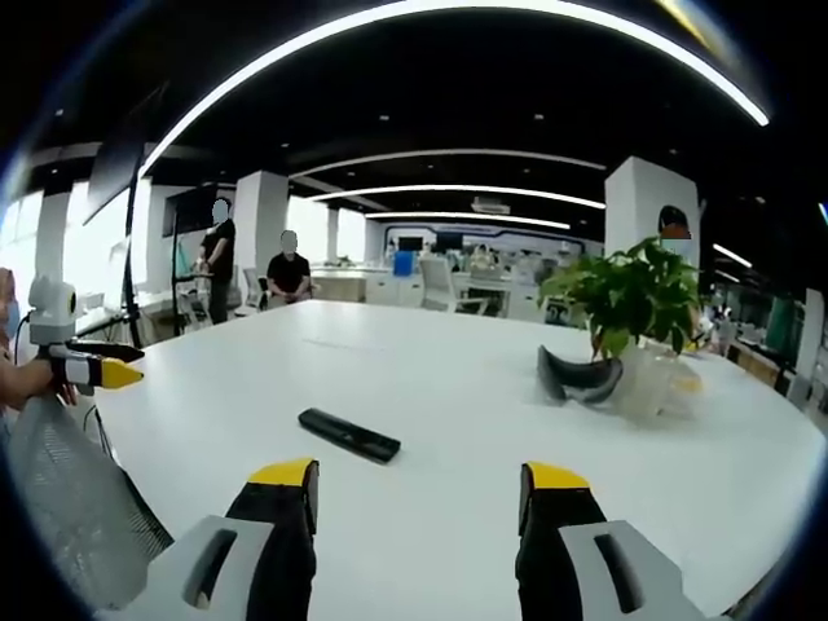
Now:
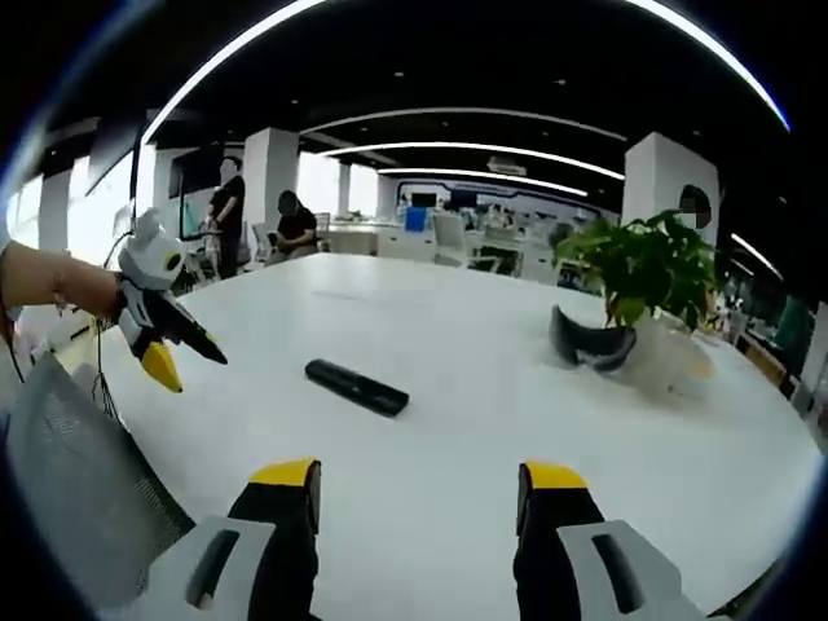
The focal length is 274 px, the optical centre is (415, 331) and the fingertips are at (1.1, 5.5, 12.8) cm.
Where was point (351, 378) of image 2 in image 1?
[343, 426]
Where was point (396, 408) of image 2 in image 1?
[388, 454]
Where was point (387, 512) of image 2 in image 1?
[383, 553]
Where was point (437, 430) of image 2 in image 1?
[429, 474]
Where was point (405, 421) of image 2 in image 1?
[397, 467]
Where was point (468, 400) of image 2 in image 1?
[459, 443]
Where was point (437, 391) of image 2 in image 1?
[429, 436]
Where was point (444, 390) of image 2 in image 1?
[435, 434]
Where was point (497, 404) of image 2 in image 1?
[487, 445]
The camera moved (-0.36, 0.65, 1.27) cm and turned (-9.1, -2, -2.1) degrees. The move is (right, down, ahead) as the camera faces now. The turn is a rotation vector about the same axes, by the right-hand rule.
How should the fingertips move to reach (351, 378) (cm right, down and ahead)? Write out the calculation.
Match in image 1: (343, 426)
Lens distortion: small
Corrected for the turn = (343, 426) rotated by (9.1, 2, 2.1) degrees = (353, 376)
Disparity in x = 353 − 351 = 2 px, too small to triangulate
Depth by eye ≈ 33.7 cm
Right of the camera ≈ -8.2 cm
Down from the camera ≈ 5.9 cm
From the fingertips = (right, down, depth) − fingertips = (-8.2, 5.9, 33.7) − (1.1, 5.5, 12.8) = (-9.3, 0.4, 20.9) cm
Between the fingers? no
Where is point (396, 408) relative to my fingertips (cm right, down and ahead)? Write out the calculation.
Match in image 1: (388, 454)
Lens distortion: small
Corrected for the turn = (388, 454) rotated by (9.1, 2, 2.1) degrees = (395, 404)
Disparity in y = 404 − 408 = -4 px, too small to triangulate
Depth by eye ≈ 29.9 cm
Right of the camera ≈ -2.2 cm
Down from the camera ≈ 8.6 cm
From the fingertips = (right, down, depth) − fingertips = (-2.2, 8.6, 29.9) − (1.1, 5.5, 12.8) = (-3.3, 3.1, 17.1) cm
Between the fingers? no
